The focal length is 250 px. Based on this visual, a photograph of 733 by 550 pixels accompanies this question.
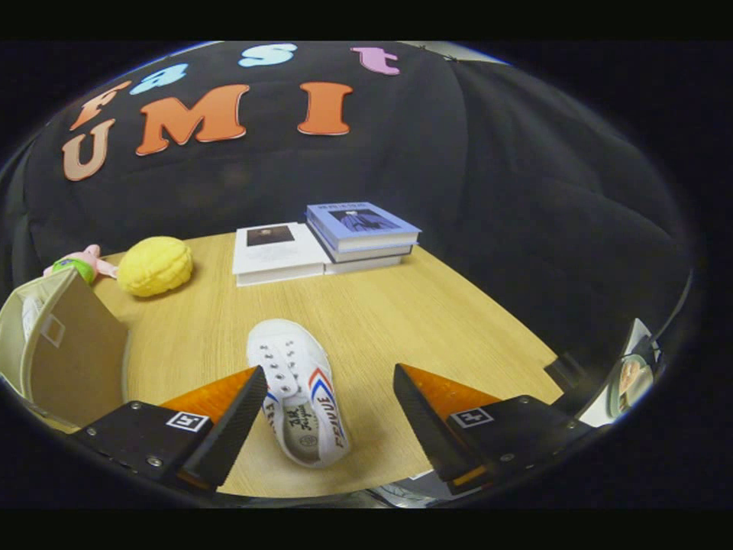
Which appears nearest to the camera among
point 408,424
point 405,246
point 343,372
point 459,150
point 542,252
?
point 408,424

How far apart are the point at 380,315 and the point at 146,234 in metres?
0.890

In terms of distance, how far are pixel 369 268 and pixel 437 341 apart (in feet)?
0.766

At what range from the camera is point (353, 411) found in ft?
0.724

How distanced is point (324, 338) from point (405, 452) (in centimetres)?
19.6

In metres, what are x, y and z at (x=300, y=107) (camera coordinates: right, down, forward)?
(-0.192, -0.656, 0.640)

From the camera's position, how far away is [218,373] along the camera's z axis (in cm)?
23.5

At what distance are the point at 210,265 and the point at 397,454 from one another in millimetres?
525

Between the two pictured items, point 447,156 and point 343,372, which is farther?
point 447,156

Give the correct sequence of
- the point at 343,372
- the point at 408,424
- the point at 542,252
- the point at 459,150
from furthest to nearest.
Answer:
the point at 459,150
the point at 542,252
the point at 343,372
the point at 408,424

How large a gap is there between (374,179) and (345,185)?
12.1 cm

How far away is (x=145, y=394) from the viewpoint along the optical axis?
17.3 centimetres

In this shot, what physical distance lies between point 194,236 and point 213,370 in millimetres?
725

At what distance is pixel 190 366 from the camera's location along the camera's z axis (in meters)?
0.234

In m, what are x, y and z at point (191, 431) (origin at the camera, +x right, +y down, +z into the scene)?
(-0.057, 0.062, 0.053)

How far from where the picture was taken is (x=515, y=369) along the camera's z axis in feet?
0.926

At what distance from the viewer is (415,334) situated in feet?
1.116

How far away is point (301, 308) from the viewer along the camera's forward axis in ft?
1.216

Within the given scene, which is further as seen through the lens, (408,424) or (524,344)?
(524,344)

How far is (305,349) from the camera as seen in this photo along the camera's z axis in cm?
23.4

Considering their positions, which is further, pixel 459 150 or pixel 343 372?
pixel 459 150

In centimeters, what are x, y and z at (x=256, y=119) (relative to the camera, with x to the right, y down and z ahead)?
(-33.0, -59.5, 60.9)

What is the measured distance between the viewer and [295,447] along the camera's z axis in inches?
5.64
